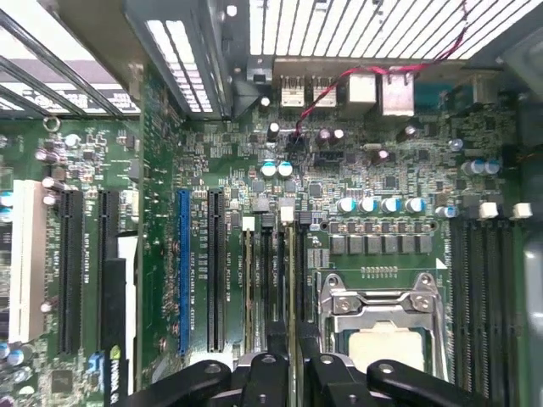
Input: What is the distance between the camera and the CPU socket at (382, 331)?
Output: ~19.1 centimetres
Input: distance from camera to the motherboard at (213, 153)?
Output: ~19.8 centimetres
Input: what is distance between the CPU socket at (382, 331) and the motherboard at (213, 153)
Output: ~14.2 centimetres
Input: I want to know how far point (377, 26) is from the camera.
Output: ~14.1 centimetres
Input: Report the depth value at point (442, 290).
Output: ~20.0 centimetres
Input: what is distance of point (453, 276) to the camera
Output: ~20.0 centimetres
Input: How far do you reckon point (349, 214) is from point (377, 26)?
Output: ~10.0 centimetres
